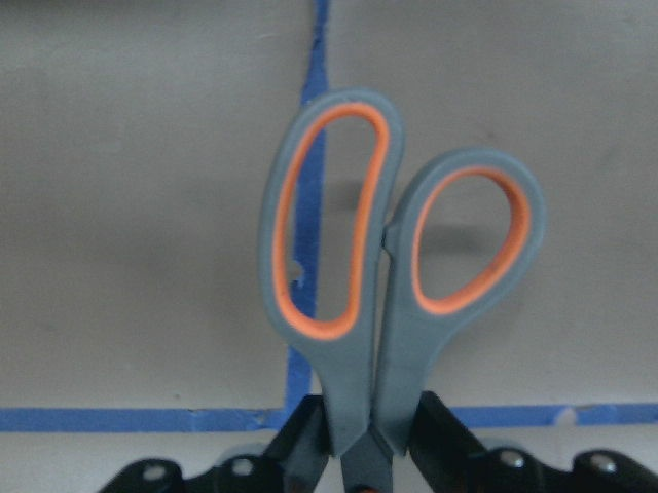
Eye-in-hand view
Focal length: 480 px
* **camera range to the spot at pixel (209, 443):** 7 inches.
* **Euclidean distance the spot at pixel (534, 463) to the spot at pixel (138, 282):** 5 inches.
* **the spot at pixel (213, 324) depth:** 7 inches.
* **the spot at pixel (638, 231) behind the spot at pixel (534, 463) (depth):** 3 inches.
